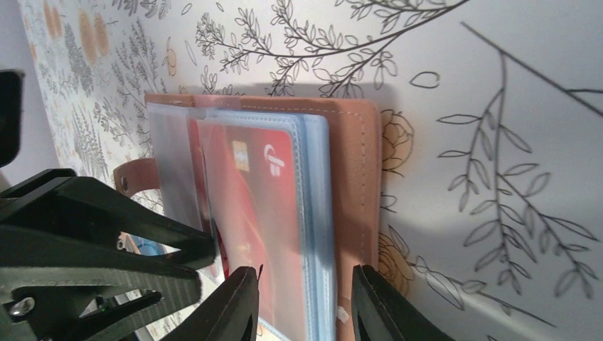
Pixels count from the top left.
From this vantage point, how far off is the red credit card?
0.109 m
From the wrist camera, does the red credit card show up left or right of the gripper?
Left
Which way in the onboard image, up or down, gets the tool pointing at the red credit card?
Up
